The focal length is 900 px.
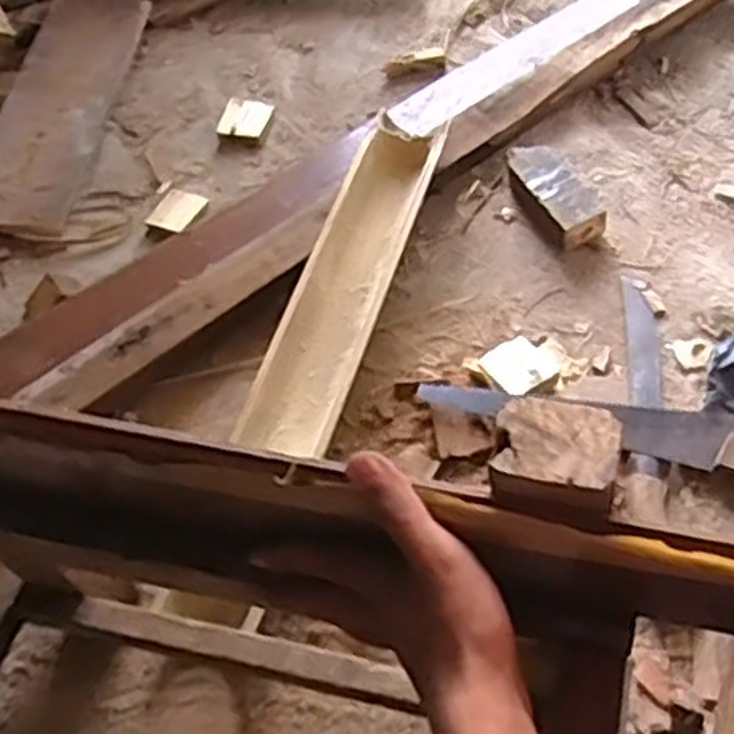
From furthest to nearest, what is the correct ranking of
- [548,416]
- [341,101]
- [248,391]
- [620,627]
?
[341,101]
[248,391]
[620,627]
[548,416]

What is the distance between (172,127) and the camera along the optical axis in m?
1.21

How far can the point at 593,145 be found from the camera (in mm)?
1108

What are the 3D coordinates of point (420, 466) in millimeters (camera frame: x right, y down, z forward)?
(55, 92, 900)

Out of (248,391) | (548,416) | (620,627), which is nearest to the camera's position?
(548,416)

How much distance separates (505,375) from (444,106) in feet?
1.36

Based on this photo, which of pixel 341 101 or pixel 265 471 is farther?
pixel 341 101

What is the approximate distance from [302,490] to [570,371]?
519 mm

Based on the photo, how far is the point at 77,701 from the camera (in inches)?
33.20

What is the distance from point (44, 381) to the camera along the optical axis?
0.95 meters

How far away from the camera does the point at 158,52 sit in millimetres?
1309

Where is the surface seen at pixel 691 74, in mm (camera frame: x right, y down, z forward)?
(459, -412, 1178)

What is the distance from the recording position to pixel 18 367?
994mm

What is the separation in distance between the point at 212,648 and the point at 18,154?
695 millimetres

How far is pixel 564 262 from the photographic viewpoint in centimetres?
99.9

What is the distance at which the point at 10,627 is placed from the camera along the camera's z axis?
2.623 ft

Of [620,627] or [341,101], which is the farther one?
[341,101]

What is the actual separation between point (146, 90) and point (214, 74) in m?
0.09

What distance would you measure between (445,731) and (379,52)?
100.8 cm

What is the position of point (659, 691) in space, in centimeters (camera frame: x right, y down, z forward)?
(23.7, 25.6, 74.7)

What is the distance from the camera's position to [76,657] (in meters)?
0.86

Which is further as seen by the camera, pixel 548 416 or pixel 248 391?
pixel 248 391

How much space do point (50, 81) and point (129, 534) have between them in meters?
0.85
